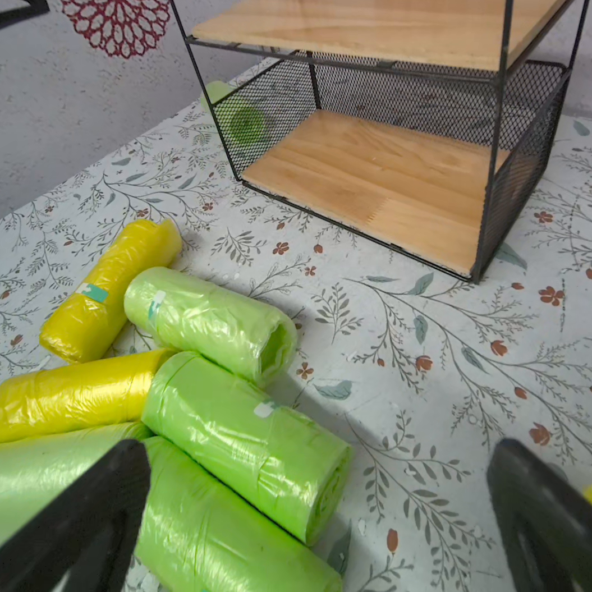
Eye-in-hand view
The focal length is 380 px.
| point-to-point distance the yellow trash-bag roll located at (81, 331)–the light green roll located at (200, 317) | 0.112 m. |
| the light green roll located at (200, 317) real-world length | 0.149 m. |
